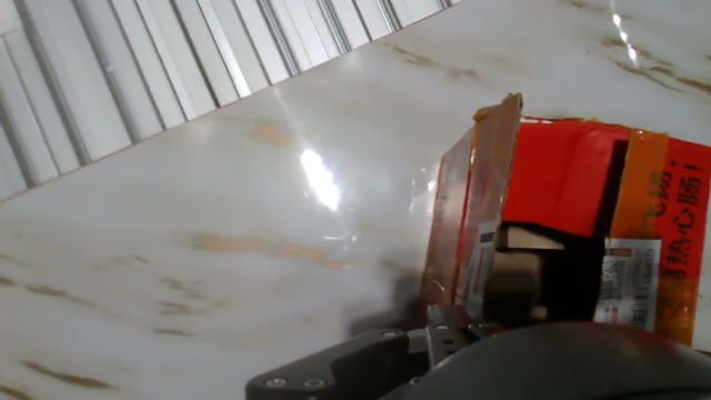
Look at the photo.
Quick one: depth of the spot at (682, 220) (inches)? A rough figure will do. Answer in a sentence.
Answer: The distance from the camera to the spot at (682, 220) is 10 inches.
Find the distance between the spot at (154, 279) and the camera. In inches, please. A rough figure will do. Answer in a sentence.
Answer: From the viewpoint of this photo, the spot at (154, 279) is 16 inches away.
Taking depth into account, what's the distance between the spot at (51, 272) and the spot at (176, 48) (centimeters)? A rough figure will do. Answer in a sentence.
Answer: Measured in 3D, the distance from the spot at (51, 272) to the spot at (176, 48) is 20 centimeters.
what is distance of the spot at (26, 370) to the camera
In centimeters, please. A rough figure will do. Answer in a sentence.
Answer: The spot at (26, 370) has a depth from the camera of 39 centimeters.
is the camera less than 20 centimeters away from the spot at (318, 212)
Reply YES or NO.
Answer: NO.
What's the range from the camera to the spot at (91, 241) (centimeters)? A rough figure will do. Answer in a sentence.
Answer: The camera sees the spot at (91, 241) at a depth of 40 centimeters.
